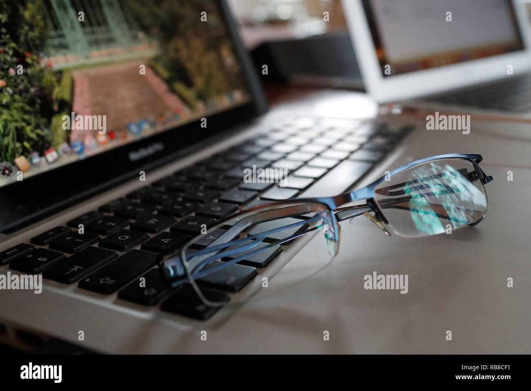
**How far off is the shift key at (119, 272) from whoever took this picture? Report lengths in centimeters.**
Close to 22.6cm.

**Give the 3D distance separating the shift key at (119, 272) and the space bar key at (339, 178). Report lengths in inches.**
Looks like 5.0in.

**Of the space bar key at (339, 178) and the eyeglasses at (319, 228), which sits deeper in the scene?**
The more distant is the space bar key.

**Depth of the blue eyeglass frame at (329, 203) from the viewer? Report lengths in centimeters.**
It's about 23.9cm away.

